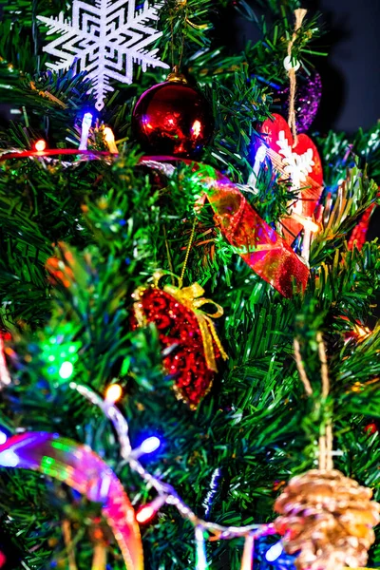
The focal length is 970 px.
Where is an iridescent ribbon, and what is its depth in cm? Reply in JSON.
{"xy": [247, 229], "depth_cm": 70.8}
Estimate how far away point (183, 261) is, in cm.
72.7
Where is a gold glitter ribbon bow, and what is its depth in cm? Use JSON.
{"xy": [201, 316], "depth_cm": 68.0}
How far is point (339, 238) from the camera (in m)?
0.808
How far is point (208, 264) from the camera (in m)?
0.745
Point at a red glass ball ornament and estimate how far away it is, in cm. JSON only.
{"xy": [173, 119], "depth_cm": 71.7}
